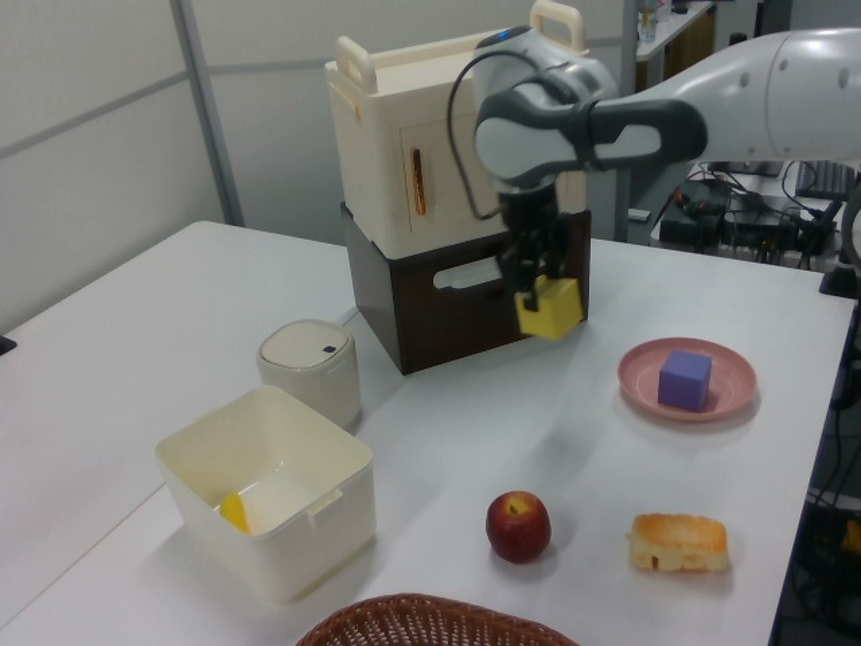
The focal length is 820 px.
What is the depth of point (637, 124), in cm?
74.1
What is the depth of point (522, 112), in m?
0.82
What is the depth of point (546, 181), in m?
0.99
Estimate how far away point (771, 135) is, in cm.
69.5
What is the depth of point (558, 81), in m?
0.86
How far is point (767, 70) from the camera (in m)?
0.69
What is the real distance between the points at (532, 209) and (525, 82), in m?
0.19
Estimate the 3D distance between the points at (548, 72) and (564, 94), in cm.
4.6
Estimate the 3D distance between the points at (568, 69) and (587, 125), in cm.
13.5
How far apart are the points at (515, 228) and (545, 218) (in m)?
0.04
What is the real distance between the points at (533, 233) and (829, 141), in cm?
42.8
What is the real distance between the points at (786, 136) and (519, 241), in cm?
39.9
